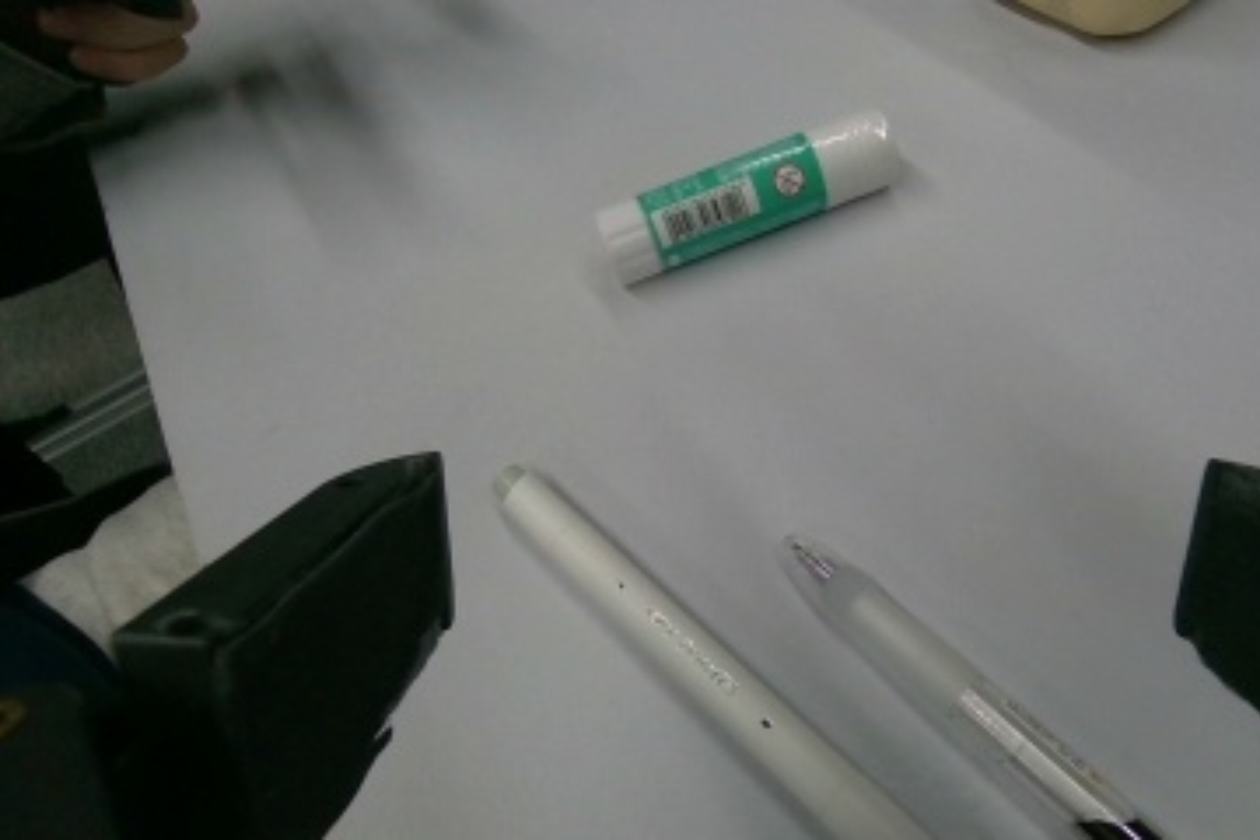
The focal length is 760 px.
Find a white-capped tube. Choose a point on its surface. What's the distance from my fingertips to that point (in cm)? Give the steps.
Where the fingertips would meet: at (794, 464), depth ≈ 11.2 cm
White-capped tube: at (799, 176), depth ≈ 23.7 cm
Forward = object depth - fingertip depth = 23.7 - 11.2 = 12.5 cm
Right of the fingertips ≈ 1.2 cm
Down from the fingertips ≈ -8.2 cm
Total distance = √(forward² + right² + down²) = √(12.5² + 1.2² + (-8.2)²) = 15.0 cm
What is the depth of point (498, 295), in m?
0.259
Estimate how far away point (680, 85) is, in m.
0.305
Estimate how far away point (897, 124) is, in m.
0.271
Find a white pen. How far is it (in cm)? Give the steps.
Location: (967, 708)
Edge pixels: (938, 730), (983, 677)
Size in pixels = √((983 - 938)² + (730 - 677)²) = 70 px
Actual size ≈ 1.5 cm
Depth = focal length · actual size / size in pixels = 760 · 1.5 / 70 = 16.3 cm
